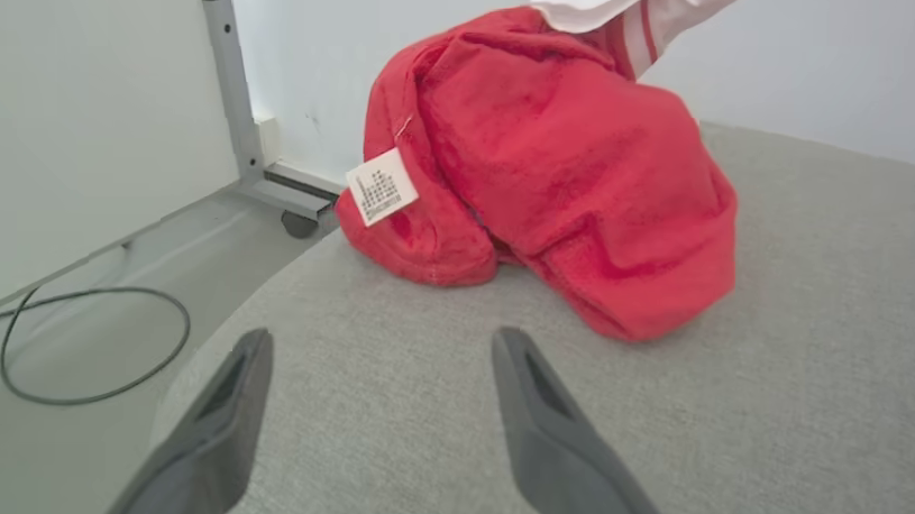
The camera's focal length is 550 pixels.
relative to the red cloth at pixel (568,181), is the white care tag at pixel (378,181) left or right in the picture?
Left.
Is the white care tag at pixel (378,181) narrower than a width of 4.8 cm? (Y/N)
Y.
